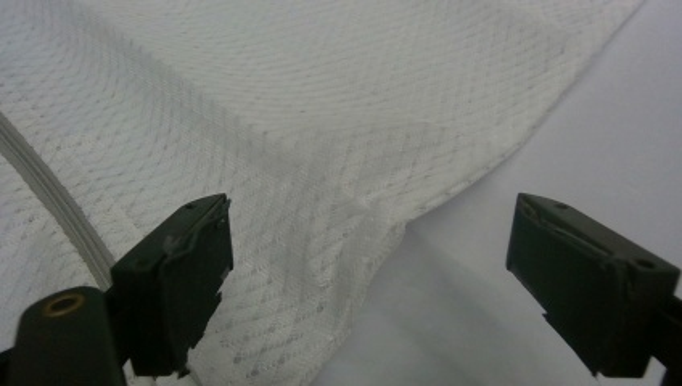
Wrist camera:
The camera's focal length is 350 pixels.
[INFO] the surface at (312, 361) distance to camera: 4 inches.
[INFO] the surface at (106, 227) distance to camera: 5 inches.
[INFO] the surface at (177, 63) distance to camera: 7 inches.
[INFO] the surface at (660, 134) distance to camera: 6 inches.
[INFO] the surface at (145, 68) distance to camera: 7 inches.
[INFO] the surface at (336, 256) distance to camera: 4 inches.
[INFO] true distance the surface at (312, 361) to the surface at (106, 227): 3 inches.
